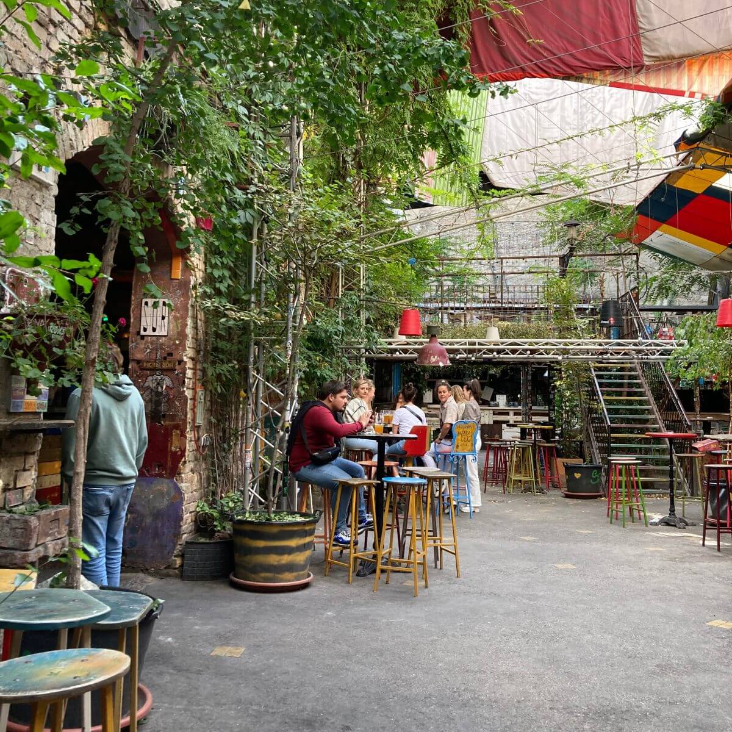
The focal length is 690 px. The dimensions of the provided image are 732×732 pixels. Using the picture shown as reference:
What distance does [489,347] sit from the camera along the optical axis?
13258 millimetres

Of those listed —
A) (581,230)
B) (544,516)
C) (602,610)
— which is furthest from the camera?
(581,230)

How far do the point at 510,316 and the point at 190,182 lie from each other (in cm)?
1785

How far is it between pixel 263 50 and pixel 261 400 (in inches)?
144

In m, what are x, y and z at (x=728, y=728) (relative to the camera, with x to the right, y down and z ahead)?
(1.54, 1.54, 2.94)

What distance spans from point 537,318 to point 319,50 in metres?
16.0

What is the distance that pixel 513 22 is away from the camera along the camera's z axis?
10422mm

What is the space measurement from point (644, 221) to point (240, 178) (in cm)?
946

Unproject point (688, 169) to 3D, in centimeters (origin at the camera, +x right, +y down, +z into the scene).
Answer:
(354, -216, 756)

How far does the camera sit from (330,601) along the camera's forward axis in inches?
194

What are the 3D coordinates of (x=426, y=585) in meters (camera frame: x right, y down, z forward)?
(0.47, 1.70, 5.35)

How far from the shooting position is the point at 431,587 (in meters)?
5.37

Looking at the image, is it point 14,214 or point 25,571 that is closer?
point 14,214

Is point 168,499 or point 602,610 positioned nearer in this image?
point 602,610

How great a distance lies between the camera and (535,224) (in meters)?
23.5

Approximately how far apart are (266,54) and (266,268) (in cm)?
292

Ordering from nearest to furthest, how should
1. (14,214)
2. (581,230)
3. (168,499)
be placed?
(14,214) < (168,499) < (581,230)

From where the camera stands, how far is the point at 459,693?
326 centimetres

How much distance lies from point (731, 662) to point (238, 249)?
3698 millimetres

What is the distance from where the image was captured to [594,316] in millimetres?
19859

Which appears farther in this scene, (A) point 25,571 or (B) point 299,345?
(B) point 299,345

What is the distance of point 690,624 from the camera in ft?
14.6

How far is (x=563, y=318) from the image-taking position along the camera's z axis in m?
15.3
